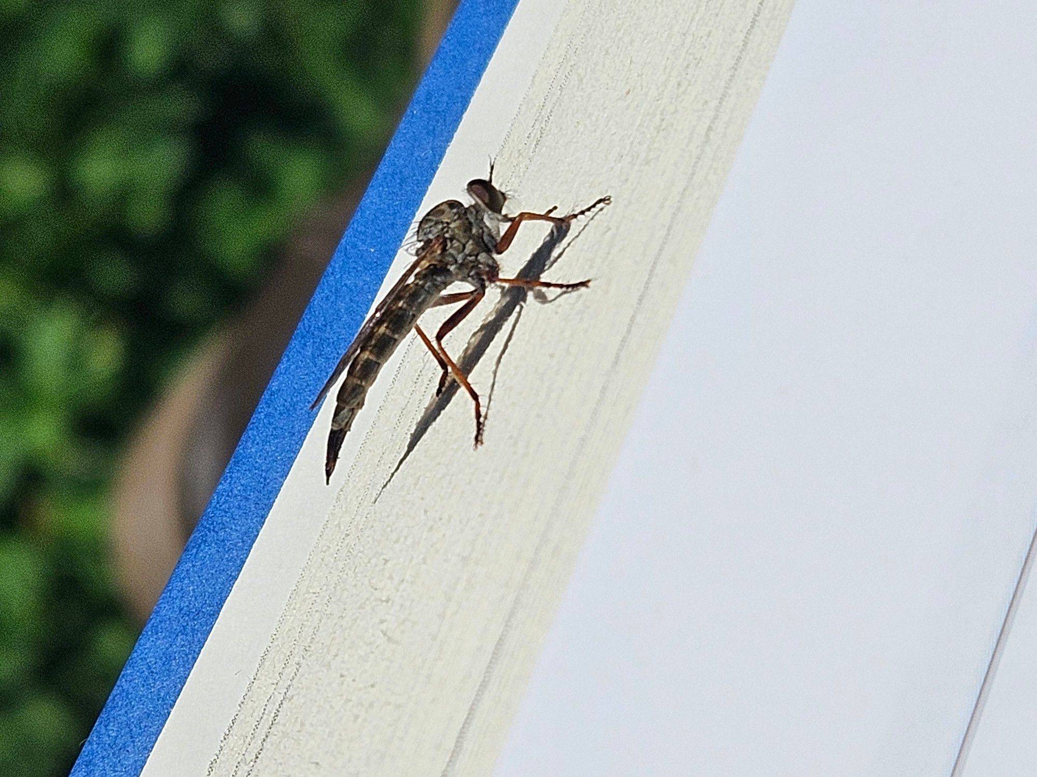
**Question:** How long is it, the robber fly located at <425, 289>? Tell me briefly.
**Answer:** Roughly 0.022 m at its longest.

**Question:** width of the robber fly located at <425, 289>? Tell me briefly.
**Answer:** Probably around 0.009 m.

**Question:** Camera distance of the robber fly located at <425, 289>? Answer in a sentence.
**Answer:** It's roughly 0.099 m from the lens.

